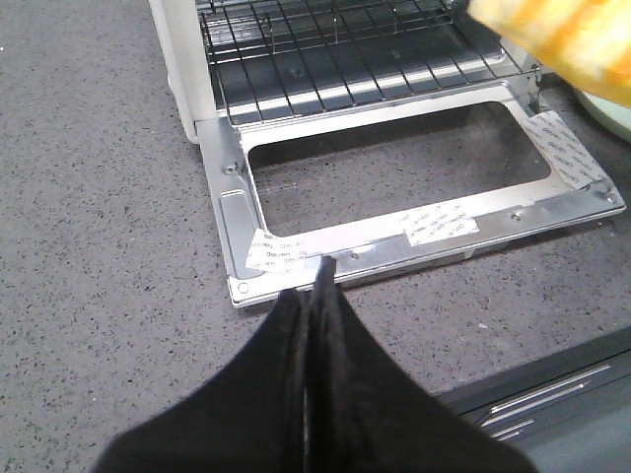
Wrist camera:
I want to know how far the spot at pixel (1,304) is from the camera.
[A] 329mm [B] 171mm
A
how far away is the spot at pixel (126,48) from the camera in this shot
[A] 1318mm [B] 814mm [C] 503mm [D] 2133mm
C
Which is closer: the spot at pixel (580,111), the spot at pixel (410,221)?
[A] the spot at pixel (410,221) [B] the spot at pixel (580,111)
A
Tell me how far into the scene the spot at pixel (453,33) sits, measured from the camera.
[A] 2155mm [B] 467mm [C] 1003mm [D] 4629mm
B
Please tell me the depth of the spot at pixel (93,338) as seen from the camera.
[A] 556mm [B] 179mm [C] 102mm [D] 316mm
D
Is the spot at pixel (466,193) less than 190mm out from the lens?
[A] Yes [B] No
B
